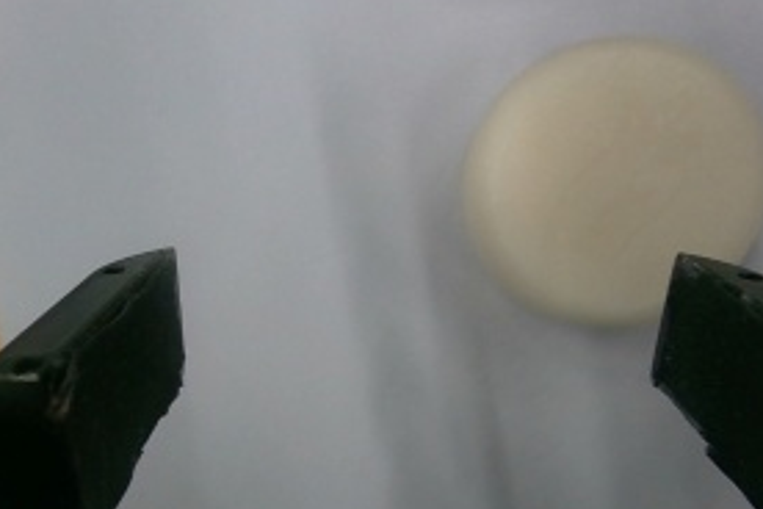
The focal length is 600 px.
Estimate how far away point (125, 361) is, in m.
0.065
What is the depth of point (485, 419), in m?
0.170
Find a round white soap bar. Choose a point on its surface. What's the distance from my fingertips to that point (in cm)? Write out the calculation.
Where the fingertips would meet: pixel (405, 291), depth ≈ 11.2 cm
Round white soap bar: pixel (617, 167), depth ≈ 12.6 cm
Forward = object depth - fingertip depth = 12.6 - 11.2 = 1.4 cm
Right of the fingertips ≈ 4.6 cm
Down from the fingertips ≈ -2.5 cm
Distance = √(forward² + right² + down²) = √(1.4² + 4.6² + (-2.5)²) = 5.4 cm
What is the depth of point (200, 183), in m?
0.174
